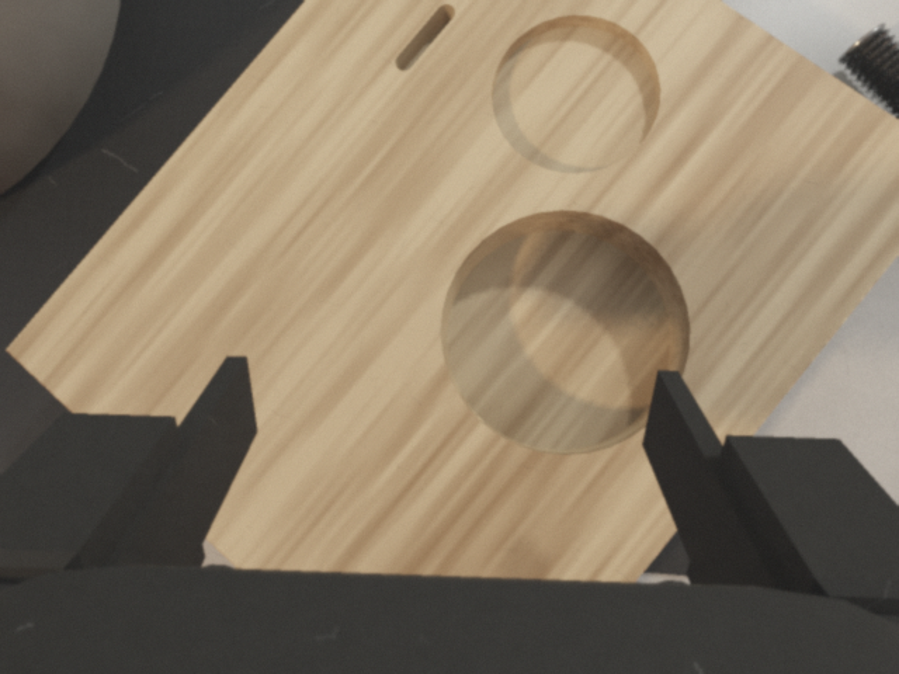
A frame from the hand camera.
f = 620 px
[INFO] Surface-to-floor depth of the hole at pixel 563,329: 15 mm
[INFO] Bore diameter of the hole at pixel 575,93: 36 mm
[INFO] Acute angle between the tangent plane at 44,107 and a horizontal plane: 77 deg
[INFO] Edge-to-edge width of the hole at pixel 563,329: 51 mm
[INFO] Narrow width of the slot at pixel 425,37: 4 mm
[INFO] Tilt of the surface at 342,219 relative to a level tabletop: 0 deg
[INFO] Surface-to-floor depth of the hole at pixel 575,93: 4 mm
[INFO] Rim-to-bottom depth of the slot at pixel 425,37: 6 mm
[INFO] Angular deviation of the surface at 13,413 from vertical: 90 deg
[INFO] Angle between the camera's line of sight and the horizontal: 82 deg
